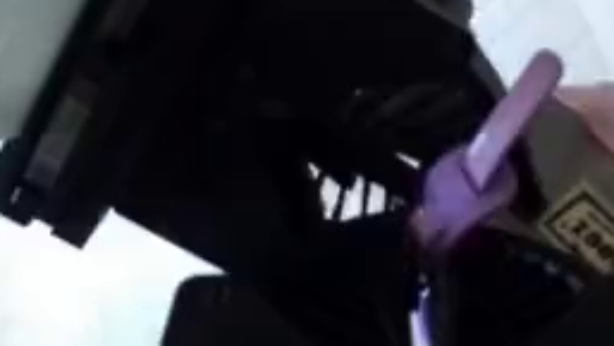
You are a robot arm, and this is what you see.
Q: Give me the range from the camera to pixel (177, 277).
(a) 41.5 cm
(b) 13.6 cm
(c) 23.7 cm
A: a
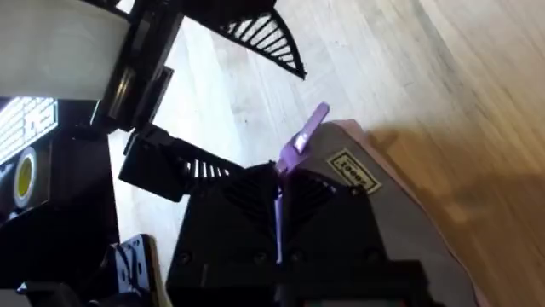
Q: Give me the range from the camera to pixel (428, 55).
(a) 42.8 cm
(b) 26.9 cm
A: b
